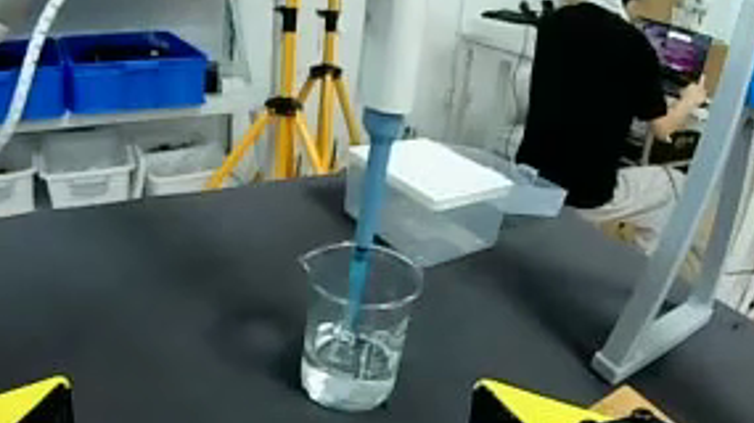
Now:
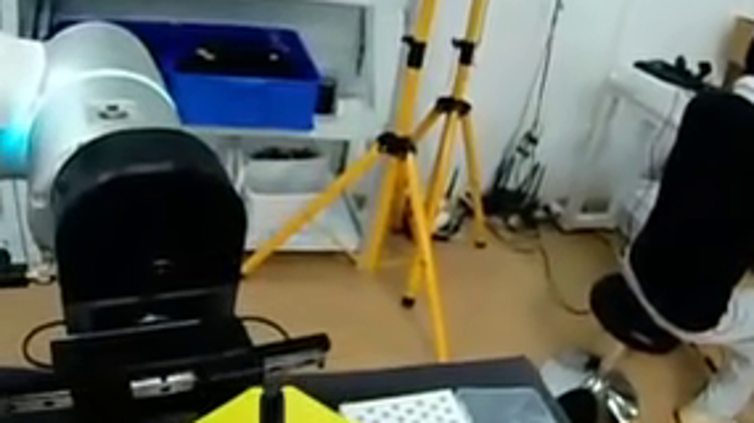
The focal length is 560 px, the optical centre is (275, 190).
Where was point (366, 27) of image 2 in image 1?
[233, 19]
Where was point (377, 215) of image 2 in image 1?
[275, 175]
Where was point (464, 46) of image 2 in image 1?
[328, 15]
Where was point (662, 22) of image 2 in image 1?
out of view
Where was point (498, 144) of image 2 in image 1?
hidden
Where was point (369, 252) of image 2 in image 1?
hidden
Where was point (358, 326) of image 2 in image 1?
hidden
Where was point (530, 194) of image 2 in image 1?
hidden
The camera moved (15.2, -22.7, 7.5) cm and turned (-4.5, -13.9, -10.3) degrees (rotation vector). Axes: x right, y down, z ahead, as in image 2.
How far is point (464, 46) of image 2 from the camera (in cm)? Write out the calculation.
Same point in image 1: (328, 15)
Lens distortion: too large to triangulate
Depth by eye ≈ 164.6 cm
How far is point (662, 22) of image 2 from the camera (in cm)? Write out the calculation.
Same point in image 1: out of view, so can't triangulate
Depth by eye ≈ 213.8 cm
